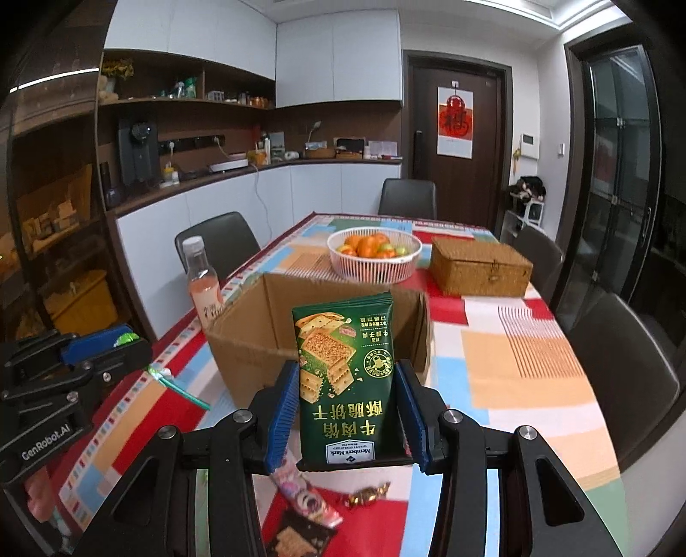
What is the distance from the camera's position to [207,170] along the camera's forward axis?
1.400 meters

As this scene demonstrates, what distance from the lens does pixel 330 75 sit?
1.507 metres

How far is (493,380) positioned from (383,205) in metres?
1.539

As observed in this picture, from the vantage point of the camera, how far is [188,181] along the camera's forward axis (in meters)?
1.142

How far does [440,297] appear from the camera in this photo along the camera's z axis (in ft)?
1.954

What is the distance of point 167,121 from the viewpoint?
3.508ft

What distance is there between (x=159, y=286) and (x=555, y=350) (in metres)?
1.353

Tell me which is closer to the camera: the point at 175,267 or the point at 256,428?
the point at 256,428

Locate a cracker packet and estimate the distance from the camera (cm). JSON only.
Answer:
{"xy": [345, 377], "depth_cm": 11.3}

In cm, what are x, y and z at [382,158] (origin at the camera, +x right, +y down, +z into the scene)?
(28.8, -110.1, 191.6)

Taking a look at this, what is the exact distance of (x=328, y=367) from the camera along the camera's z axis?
11.5cm

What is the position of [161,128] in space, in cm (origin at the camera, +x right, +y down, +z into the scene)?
(-111.5, -100.2, 105.8)

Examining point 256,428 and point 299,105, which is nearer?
point 256,428

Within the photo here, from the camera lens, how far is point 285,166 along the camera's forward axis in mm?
1902

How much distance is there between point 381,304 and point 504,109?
259.6cm

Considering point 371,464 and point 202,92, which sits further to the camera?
point 202,92

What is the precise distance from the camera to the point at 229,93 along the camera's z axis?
4.837ft

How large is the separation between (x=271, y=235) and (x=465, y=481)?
1.992 m
